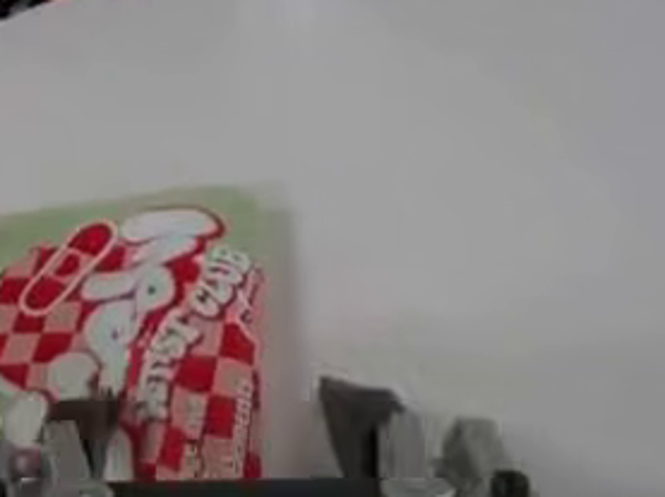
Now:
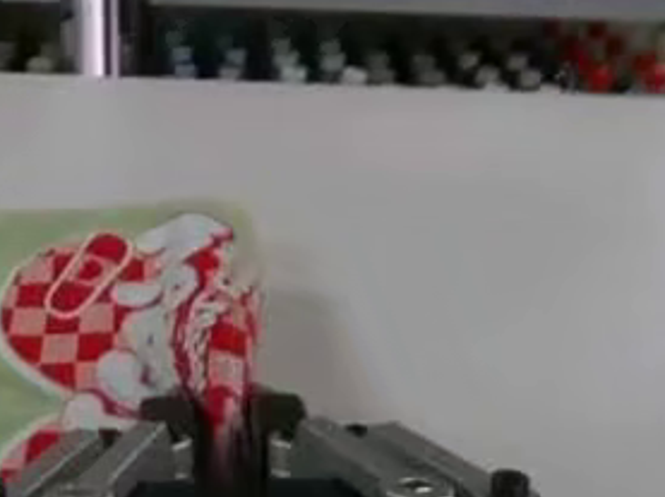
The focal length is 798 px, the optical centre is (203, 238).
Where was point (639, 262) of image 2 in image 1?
out of view
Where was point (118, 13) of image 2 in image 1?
out of view
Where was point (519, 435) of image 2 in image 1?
out of view
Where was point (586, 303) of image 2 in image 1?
out of view
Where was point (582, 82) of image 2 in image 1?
out of view
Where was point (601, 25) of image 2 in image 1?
out of view
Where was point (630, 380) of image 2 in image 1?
out of view
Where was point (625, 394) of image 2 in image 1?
out of view
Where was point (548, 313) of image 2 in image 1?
out of view
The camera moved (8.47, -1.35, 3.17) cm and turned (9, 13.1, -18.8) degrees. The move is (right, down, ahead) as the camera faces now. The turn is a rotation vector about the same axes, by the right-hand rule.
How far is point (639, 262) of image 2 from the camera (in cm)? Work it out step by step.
Same point in image 1: out of view, so can't triangulate
Depth by eye ≈ 35.8 cm
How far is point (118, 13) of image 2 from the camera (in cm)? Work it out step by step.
Same point in image 1: out of view, so can't triangulate
Depth by eye ≈ 94.0 cm
